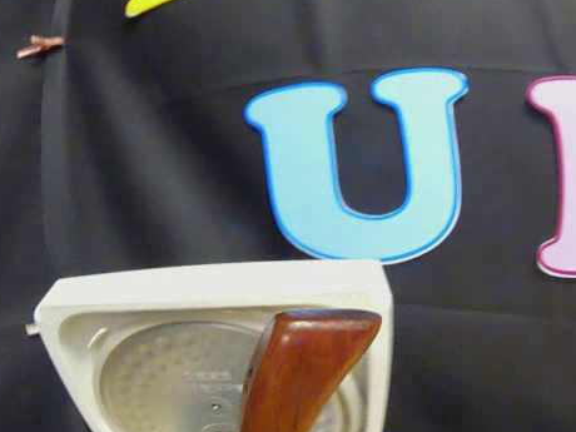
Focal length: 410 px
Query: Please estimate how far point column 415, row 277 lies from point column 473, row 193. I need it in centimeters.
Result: 16.1 cm
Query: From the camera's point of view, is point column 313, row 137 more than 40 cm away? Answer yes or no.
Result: yes
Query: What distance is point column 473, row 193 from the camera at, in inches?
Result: 20.2 in
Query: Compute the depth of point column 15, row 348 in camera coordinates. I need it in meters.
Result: 0.734 m
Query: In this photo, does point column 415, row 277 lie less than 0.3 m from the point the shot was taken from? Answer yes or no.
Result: no
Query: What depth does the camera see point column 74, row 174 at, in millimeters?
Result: 744 mm
